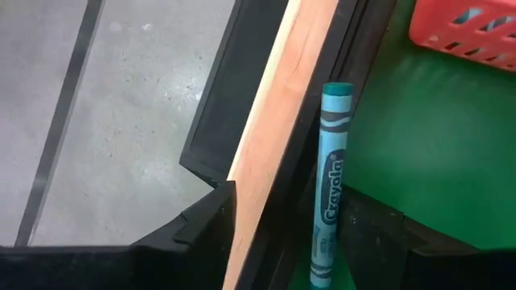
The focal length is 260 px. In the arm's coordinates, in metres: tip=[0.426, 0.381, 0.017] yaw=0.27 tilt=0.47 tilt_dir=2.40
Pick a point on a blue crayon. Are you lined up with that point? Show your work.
Blue crayon: pixel (335, 105)
Going straight down, the gripper lands at: (284, 192)
Gap right in the picture: about 0.021 m
Gap up in the picture: about 0.030 m
Picture right, in the arm's axes = (cos(yaw), sin(yaw)) = (cos(0.27), sin(0.27)) = (0.964, 0.267)
Picture up, in the arm's axes = (-sin(yaw), cos(yaw)) = (-0.267, 0.964)
Move = gap right * picture right + gap up * picture up = 0.021 * (0.964, 0.267) + 0.030 * (-0.267, 0.964) = (0.012, 0.035) m
Target = tip + move = (0.426, 0.381) + (0.012, 0.035) = (0.438, 0.416) m
Length of the move = sqrt(0.012^2 + 0.035^2) = 0.037 m
Lined up (within 0.02 m)? 0.037 >= 0.02, so no
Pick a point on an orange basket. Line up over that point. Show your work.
Orange basket: pixel (464, 28)
Going straight down, the gripper lands at: (284, 192)
Gap right in the picture: about 0.057 m
Gap up in the picture: about 0.051 m
Picture right, in the arm's axes = (cos(yaw), sin(yaw)) = (cos(0.27), sin(0.27)) = (0.964, 0.267)
Picture up, in the arm's axes = (-sin(yaw), cos(yaw)) = (-0.267, 0.964)
Move = gap right * picture right + gap up * picture up = 0.057 * (0.964, 0.267) + 0.051 * (-0.267, 0.964) = (0.041, 0.064) m
Target = tip + move = (0.426, 0.381) + (0.041, 0.064) = (0.467, 0.445) m
Length of the move = sqrt(0.041^2 + 0.064^2) = 0.076 m
Lined up before the move (within 0.02 m)? 0.076 >= 0.02, so no
